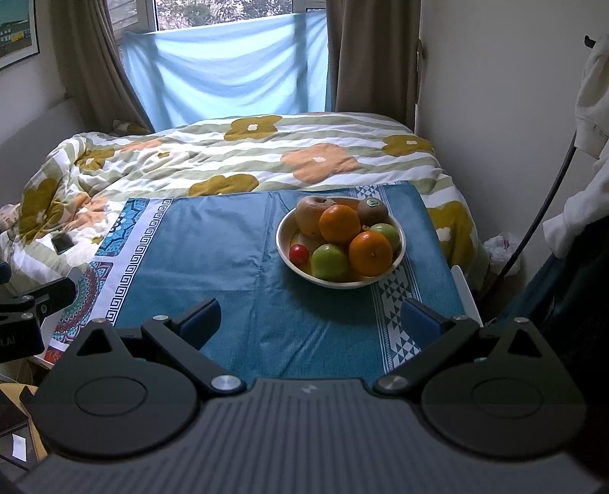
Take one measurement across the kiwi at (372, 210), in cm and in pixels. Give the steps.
Real size ≈ 4.7 cm
Endpoints: (369, 197), (375, 224)
Size in pixels = sqrt((375 - 369)^2 + (224 - 197)^2) = 28 px
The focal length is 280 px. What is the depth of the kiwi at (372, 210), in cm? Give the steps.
Distance from the camera = focal length * real size / size in pixels = 280 * 4.7 / 28 = 47.0 cm
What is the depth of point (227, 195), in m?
0.60
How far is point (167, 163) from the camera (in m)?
1.14
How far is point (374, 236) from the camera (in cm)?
38.5
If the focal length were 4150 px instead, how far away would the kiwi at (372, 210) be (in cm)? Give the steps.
Distance from the camera = focal length * real size / size in pixels = 4150 * 4.7 / 28 = 696.6 cm
